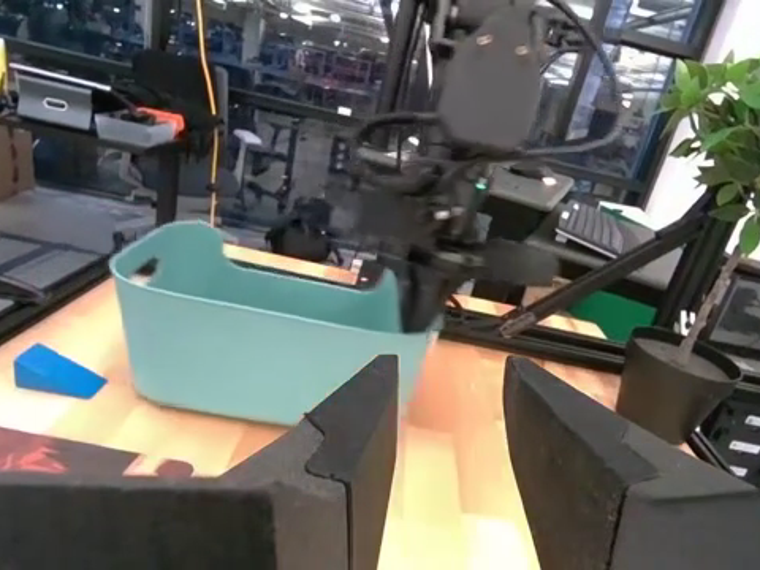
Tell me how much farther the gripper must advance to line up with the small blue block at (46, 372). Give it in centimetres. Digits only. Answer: 27.6
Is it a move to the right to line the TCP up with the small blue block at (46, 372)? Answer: no
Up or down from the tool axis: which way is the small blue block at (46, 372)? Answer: down
